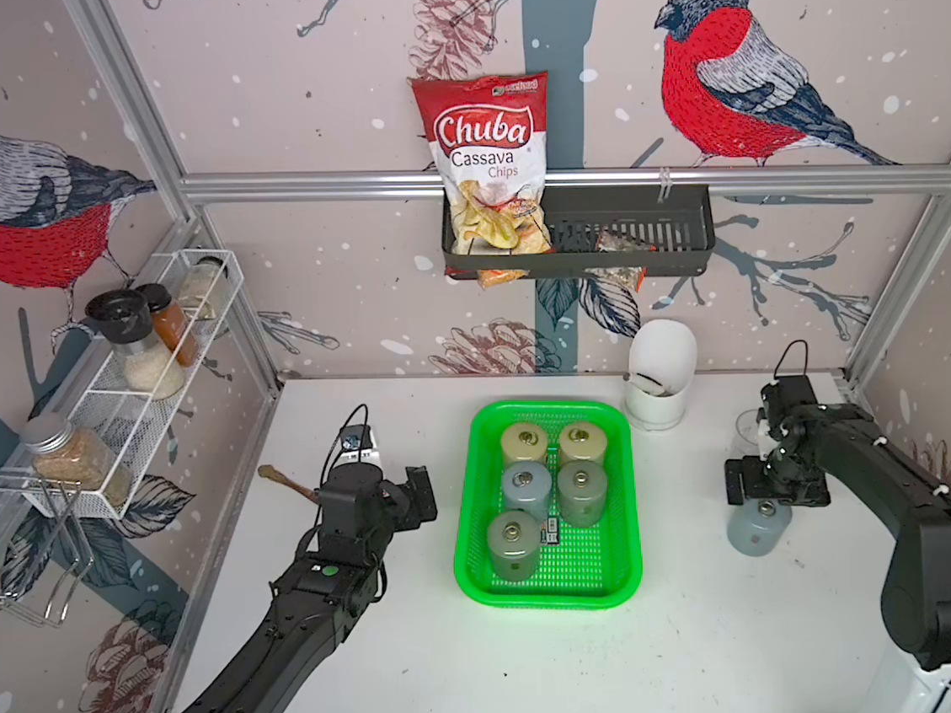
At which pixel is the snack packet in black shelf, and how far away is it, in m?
(633, 276), 0.911 m
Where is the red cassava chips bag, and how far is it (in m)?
(495, 178), 0.854 m
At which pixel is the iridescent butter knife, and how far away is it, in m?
(264, 470), 1.082 m
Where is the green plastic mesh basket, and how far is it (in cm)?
(478, 500), 93.4 cm
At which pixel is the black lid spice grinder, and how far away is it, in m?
(146, 364), 0.747 m
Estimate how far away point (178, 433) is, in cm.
96.8
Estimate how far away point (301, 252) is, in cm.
107.2
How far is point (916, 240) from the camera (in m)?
1.035
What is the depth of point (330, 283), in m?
1.119
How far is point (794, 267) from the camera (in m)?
1.120
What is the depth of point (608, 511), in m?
1.005
